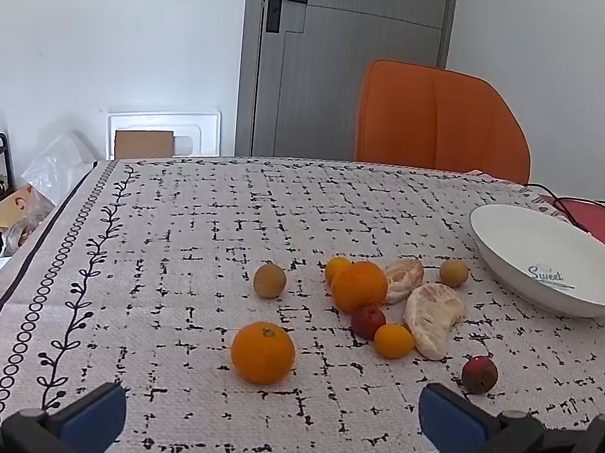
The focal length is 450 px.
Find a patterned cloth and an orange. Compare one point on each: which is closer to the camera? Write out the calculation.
Patterned cloth: pixel (134, 288), depth: about 33.3 cm
Orange: pixel (264, 350), depth: about 25.6 cm
Compare the depths: 25.6 < 33.3
Closer: orange
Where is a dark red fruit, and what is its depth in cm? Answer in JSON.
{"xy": [480, 374], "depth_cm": 26.4}
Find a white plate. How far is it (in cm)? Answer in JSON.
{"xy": [549, 261], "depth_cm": 43.7}
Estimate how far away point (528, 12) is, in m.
1.12
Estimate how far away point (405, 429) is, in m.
0.24
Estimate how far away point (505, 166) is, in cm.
91.4
